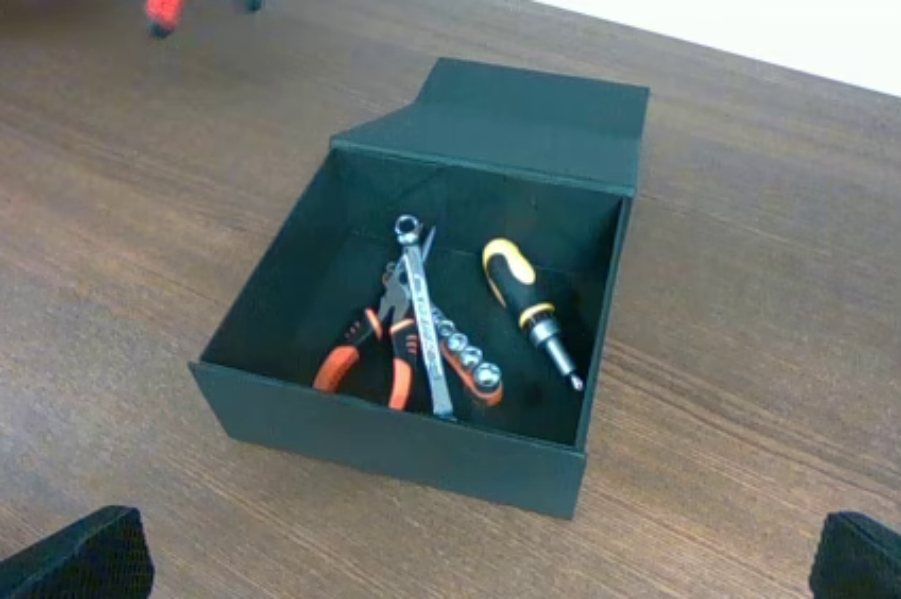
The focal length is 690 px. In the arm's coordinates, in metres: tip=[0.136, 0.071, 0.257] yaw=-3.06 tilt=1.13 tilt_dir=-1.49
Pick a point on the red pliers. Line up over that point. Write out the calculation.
Red pliers: at (389, 317)
Where the gripper would land: below the picture
Offset right in the picture ≈ -0.058 m
Offset up in the picture ≈ 0.236 m
Picture right, in the arm's axes = (cos(yaw), sin(yaw)) = (cos(-3.06), sin(-3.06)) = (-0.997, -0.082)
Picture up, in the arm's axes = (-sin(yaw), cos(yaw)) = (0.082, -0.997)
Move = offset right * picture right + offset up * picture up = -0.058 * (-0.997, -0.082) + 0.236 * (0.082, -0.997) = (0.077, -0.231) m
New position = tip + move = (0.136, 0.071) + (0.077, -0.231) = (0.213, -0.160) m
Length of the move = sqrt(0.077^2 + (-0.231)^2) = 0.243 m
Lined up before moving (within 0.02 m)? 0.243 >= 0.02, so no
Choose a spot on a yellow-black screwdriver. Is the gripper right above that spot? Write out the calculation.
Yellow-black screwdriver: at (513, 277)
Where the gripper would land: below the picture
Offset right in the picture ≈ 0.020 m
Offset up in the picture ≈ 0.263 m
Picture right, in the arm's axes = (cos(yaw), sin(yaw)) = (cos(-3.06), sin(-3.06)) = (-0.997, -0.082)
Picture up, in the arm's axes = (-sin(yaw), cos(yaw)) = (0.082, -0.997)
Move = offset right * picture right + offset up * picture up = 0.020 * (-0.997, -0.082) + 0.263 * (0.082, -0.997) = (0.002, -0.264) m
New position = tip + move = (0.136, 0.071) + (0.002, -0.264) = (0.138, -0.193) m
Length of the move = sqrt(0.002^2 + (-0.264)^2) = 0.264 m
Lined up (within 0.02 m)? 0.264 >= 0.02, so no
